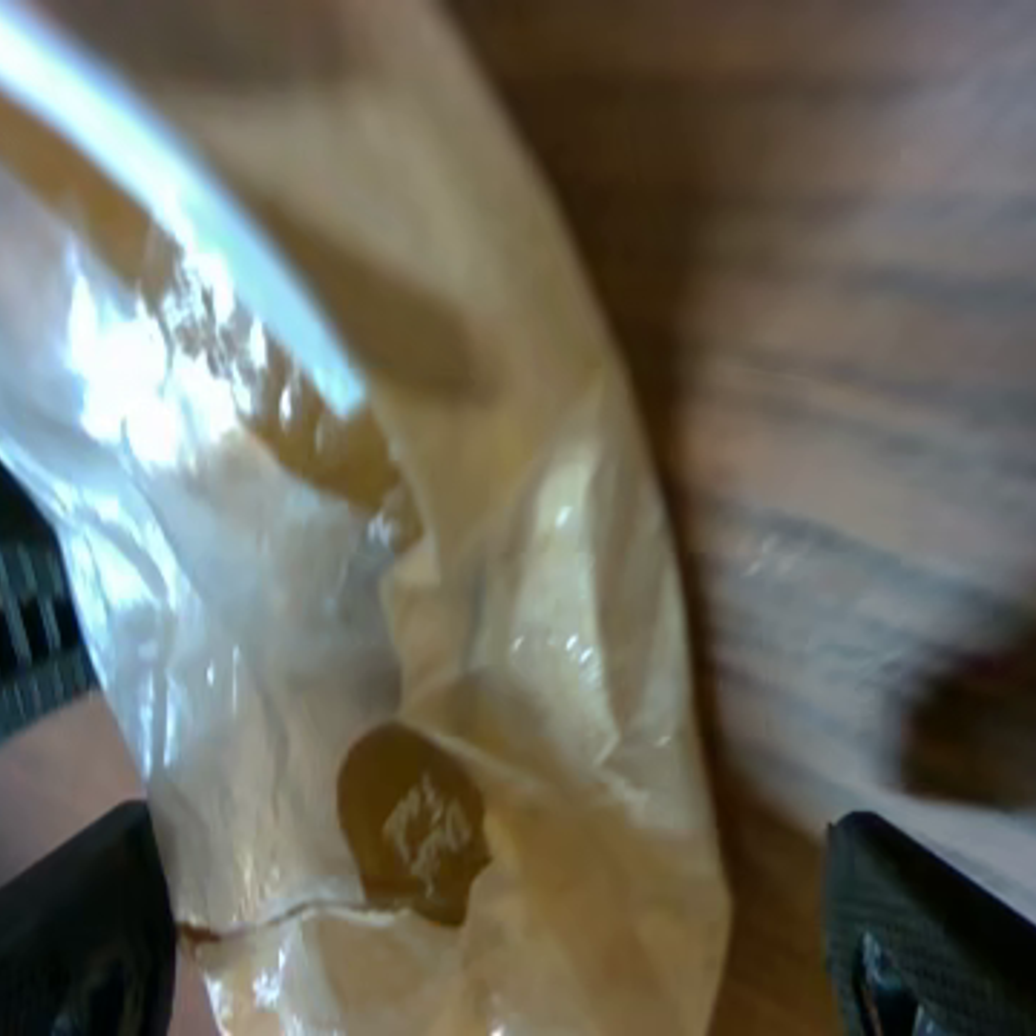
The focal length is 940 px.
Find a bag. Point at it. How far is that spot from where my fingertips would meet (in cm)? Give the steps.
Where the fingertips would meet: at (522, 857), depth ≈ 9.5 cm
Bag: at (280, 372), depth ≈ 8.5 cm
Ahead = object depth - fingertip depth = 8.5 - 9.5 = -1.0 cm
Right of the fingertips ≈ -2.2 cm
Down from the fingertips ≈ -4.8 cm
Total distance = √(ahead² + right² + down²) = √((-1.0)² + (-2.2)² + (-4.8)²) = 5.4 cm
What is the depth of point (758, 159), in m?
0.081
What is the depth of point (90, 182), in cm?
8.6
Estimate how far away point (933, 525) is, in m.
0.086
